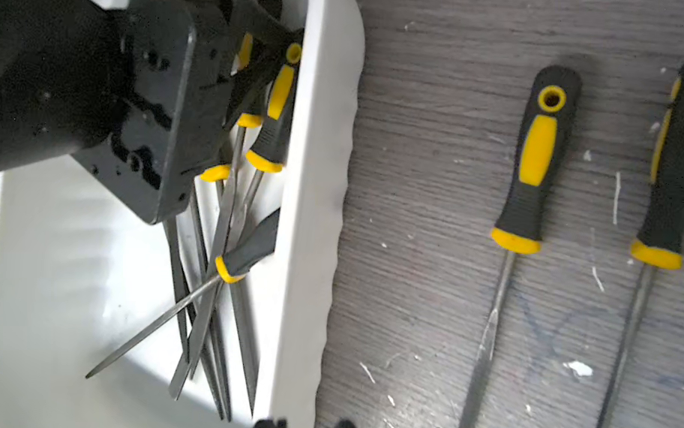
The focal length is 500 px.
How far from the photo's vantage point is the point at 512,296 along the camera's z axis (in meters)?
0.19

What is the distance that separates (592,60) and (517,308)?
3.42 inches

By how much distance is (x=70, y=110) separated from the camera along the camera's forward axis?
130 mm

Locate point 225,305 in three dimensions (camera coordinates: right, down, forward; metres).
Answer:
(-0.057, 0.040, 0.247)

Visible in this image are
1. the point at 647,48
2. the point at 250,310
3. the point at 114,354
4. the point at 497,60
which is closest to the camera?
the point at 647,48

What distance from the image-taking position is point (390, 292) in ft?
0.70

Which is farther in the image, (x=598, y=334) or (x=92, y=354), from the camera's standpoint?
(x=92, y=354)

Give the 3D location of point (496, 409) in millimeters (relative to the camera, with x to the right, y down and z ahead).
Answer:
(57, 66, 199)

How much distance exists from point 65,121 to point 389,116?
125 millimetres

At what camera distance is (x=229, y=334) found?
0.25 metres

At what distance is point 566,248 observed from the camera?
0.606 ft

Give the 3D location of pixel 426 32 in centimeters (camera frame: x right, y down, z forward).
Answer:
(3.4, -6.9, 20.1)

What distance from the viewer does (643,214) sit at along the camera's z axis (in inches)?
6.83

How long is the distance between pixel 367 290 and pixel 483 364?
0.05 meters

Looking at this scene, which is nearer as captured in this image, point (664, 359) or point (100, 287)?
point (664, 359)

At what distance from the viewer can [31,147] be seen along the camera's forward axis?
4.98 inches

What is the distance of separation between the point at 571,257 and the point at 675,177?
4.2 cm

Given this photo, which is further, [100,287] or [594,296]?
[100,287]

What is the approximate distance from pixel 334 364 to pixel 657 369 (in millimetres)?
119

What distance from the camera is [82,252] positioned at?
263mm

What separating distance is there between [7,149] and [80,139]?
22mm

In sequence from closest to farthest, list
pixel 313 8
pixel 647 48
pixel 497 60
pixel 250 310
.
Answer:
pixel 313 8, pixel 647 48, pixel 497 60, pixel 250 310

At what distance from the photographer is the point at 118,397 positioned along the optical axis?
0.887 feet
